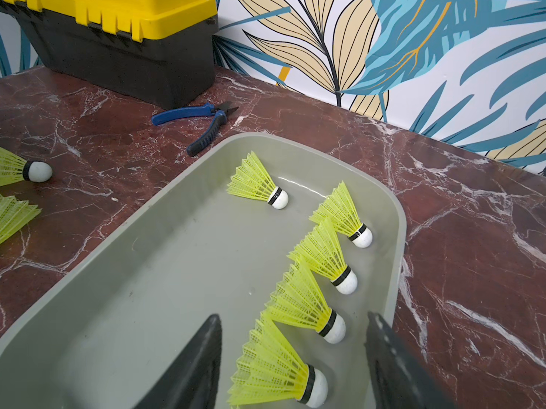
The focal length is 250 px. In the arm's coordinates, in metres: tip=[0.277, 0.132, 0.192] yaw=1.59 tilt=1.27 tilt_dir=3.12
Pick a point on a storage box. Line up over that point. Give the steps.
Storage box: at (135, 272)
Spot straight below the gripper: (273, 393)
Gap right in the picture ≈ -0.151 m
Gap up in the picture ≈ 0.096 m
Picture right, in the arm's axes = (cos(yaw), sin(yaw)) = (cos(1.59), sin(1.59)) = (-0.019, 1.000)
Picture up, in the arm's axes = (-sin(yaw), cos(yaw)) = (-1.000, -0.019)
Move = gap right × picture right + gap up × picture up = -0.151 × (-0.019, 1.000) + 0.096 × (-1.000, -0.019) = (-0.093, -0.153) m
New position = tip + move = (0.277, 0.132) + (-0.093, -0.153) = (0.184, -0.021) m
Length of the move = √((-0.093)² + (-0.153)²) = 0.179 m
Lined up before the move (within 0.02 m)? 0.179 ≥ 0.02, so no
